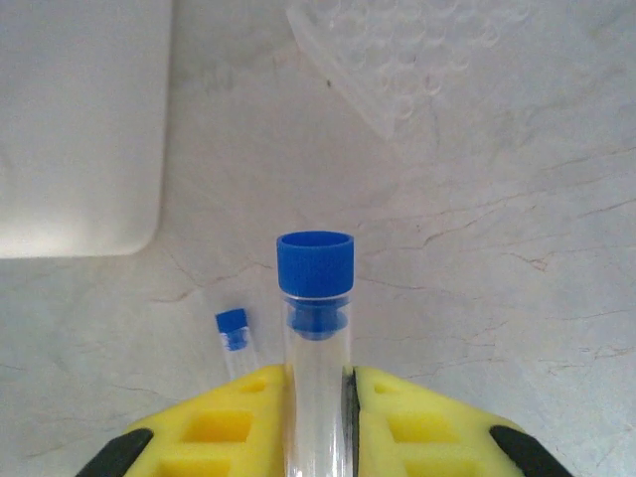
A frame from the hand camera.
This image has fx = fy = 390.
Of the surface at (447, 284) and the blue cap @ (315, 260), the more distant from the viewpoint is the surface at (447, 284).
The direct distance between the capped tube @ (316, 298) and the blue cap @ (315, 260) works out to 8 mm.
The capped tube @ (316, 298) sits 76 mm from the camera.
The camera is separated from the surface at (618, 383) by 179 mm.
